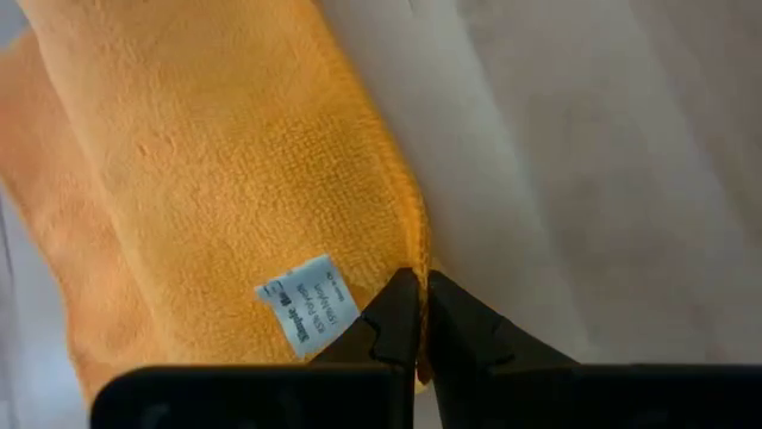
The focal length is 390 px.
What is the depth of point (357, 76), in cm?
13.0
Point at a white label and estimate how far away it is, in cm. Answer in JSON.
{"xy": [307, 305], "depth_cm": 11.8}
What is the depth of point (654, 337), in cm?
10.1
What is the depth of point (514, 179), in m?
0.11
